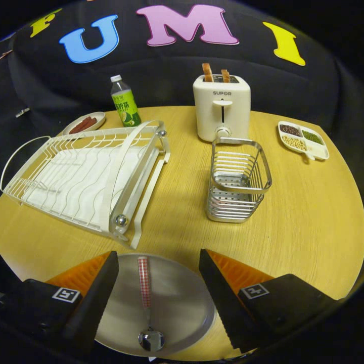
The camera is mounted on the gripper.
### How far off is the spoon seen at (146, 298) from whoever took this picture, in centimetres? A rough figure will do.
15 cm

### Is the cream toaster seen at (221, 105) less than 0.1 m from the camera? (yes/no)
No

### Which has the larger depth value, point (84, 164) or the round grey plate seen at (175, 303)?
Point (84, 164)

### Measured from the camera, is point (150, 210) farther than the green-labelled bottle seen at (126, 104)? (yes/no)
No

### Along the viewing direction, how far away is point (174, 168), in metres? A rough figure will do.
0.33 m

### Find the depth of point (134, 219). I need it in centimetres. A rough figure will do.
25 cm

